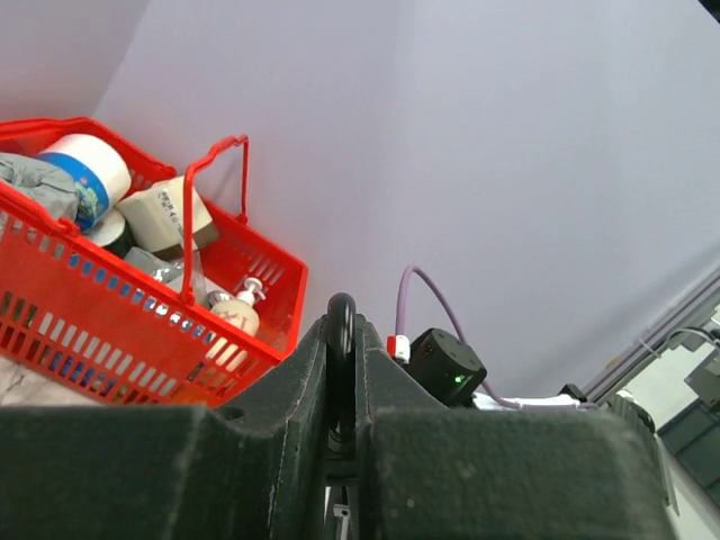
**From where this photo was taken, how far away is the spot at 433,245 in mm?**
792

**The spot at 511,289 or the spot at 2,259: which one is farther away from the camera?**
spot at 511,289

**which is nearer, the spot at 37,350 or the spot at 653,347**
spot at 37,350

